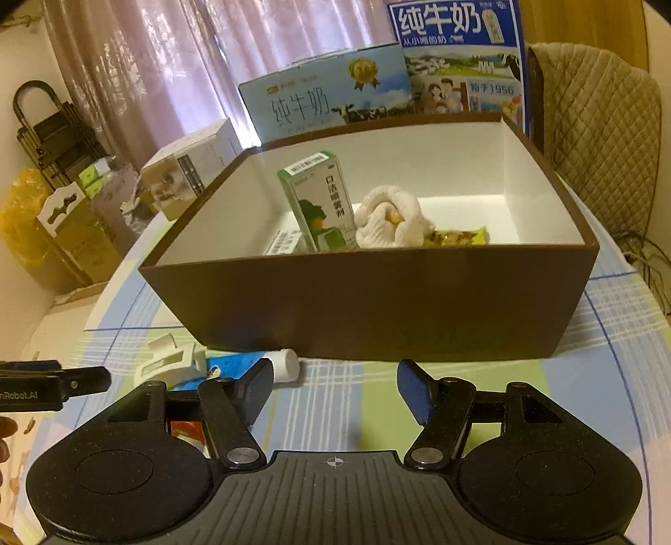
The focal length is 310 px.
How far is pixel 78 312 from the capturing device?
1.04 metres

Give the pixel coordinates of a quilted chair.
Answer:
(599,125)

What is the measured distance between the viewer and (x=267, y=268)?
0.20 m

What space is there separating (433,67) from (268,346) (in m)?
0.51

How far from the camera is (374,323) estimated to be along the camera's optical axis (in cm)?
21.7

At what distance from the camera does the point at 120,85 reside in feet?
3.71

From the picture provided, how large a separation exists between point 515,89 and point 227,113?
52.89 inches

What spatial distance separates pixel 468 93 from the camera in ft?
1.39

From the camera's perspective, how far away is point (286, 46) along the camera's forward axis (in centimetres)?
107.9

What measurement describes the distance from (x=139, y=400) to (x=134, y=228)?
1220 mm

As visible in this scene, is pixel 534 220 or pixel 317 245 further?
pixel 317 245

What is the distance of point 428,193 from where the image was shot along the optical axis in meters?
0.39

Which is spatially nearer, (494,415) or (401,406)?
(494,415)

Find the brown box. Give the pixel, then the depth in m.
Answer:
[369, 306], 0.202 m

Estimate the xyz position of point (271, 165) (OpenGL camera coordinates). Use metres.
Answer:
(-0.087, 0.173, -0.405)

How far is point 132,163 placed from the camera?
148.0 centimetres

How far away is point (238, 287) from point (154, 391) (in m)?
0.14

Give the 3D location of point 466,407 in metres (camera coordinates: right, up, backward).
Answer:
(0.035, -0.031, -0.075)

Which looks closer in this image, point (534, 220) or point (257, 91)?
point (534, 220)
